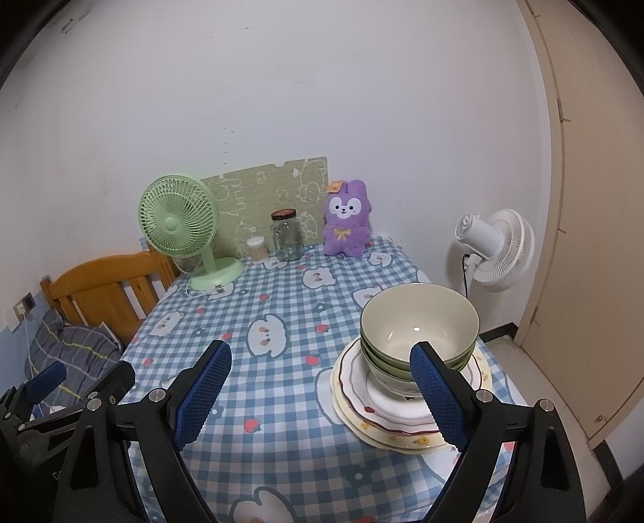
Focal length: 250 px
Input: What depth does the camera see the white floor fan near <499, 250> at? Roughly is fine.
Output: 64 centimetres.
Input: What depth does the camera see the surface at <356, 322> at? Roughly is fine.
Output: 44 centimetres.
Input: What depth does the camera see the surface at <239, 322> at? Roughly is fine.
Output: 49 centimetres.
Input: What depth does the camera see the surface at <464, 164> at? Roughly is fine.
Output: 72 centimetres.
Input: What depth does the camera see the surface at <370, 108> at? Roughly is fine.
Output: 62 centimetres.
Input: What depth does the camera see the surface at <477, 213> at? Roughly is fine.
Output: 81 centimetres.
